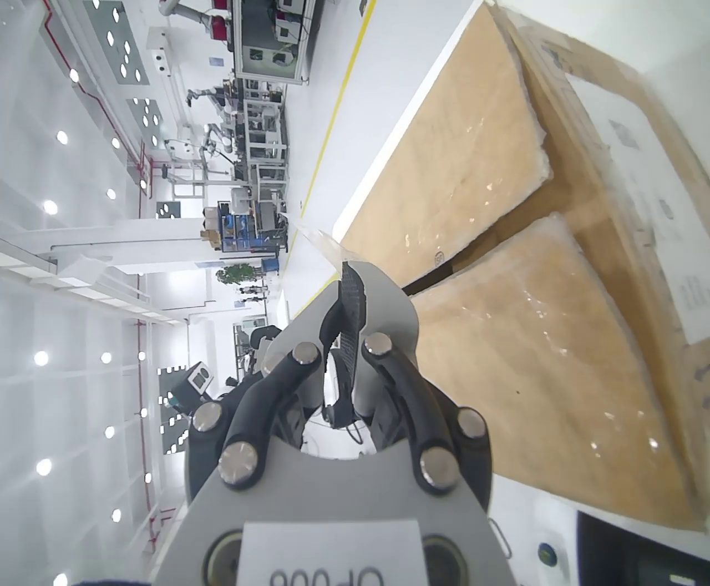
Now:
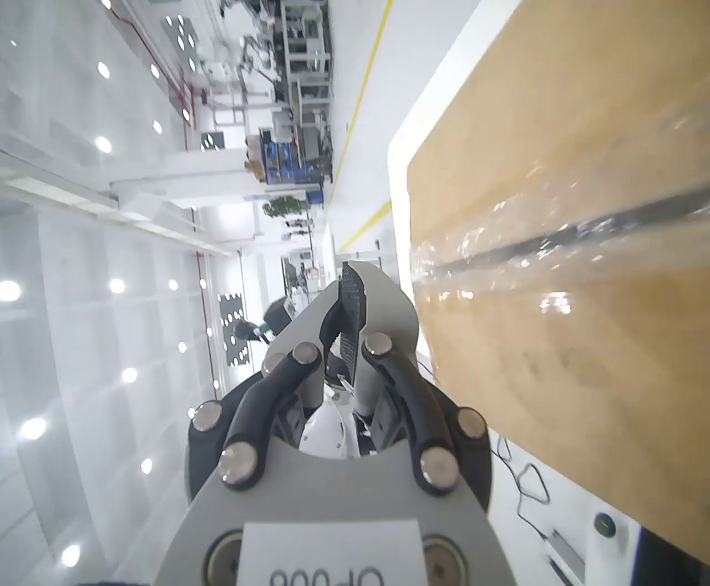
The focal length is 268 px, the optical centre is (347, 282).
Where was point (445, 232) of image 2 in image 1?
hidden
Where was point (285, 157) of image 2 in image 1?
[242, 228]
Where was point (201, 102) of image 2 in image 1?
[160, 175]
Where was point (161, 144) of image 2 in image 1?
[113, 210]
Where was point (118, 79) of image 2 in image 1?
[77, 147]
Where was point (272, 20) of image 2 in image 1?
[235, 112]
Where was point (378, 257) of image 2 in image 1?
hidden
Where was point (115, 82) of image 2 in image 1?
[73, 150]
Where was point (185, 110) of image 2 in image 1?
[143, 180]
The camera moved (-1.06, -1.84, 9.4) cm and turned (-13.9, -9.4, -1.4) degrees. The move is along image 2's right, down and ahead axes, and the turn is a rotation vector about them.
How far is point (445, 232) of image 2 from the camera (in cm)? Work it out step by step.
Match in image 1: hidden, so can't triangulate
Depth by eye ≈ 19.3 cm
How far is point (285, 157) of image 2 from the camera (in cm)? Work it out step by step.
Match in image 1: (242, 228)
Lens distortion: small
Corrected for the turn = (242, 228) rotated by (13.9, 9.4, 1.4) degrees = (286, 158)
Shift in x = 286 − 285 = 1 px, too small to triangulate
Depth by eye ≈ 509.1 cm
